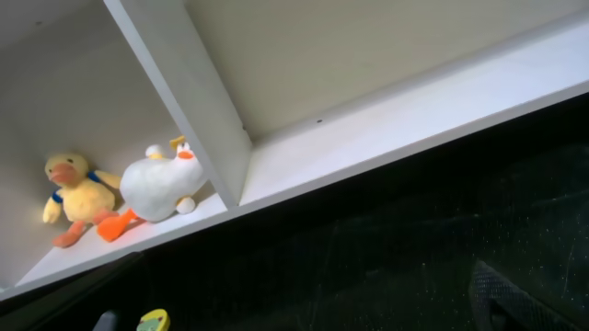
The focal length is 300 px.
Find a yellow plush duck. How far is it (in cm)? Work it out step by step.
Location: (85, 197)
Edge pixels: (80, 236), (83, 157)
Span in pixels = √((83 - 80)² + (236 - 157)²) = 79 px
Real span ≈ 11.6 cm
Depth = focal length × real span / span in pixels = 300 × 11.6 / 79 = 44.1 cm
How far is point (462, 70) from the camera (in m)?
0.421
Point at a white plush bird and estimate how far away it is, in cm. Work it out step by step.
Location: (162, 180)
Edge pixels: (136, 162), (157, 221)
Span in pixels = √((157 - 136)² + (221 - 162)²) = 63 px
Real span ≈ 7.4 cm
Depth = focal length × real span / span in pixels = 300 × 7.4 / 63 = 35.2 cm
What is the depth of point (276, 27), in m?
0.429
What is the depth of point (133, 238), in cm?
35.7
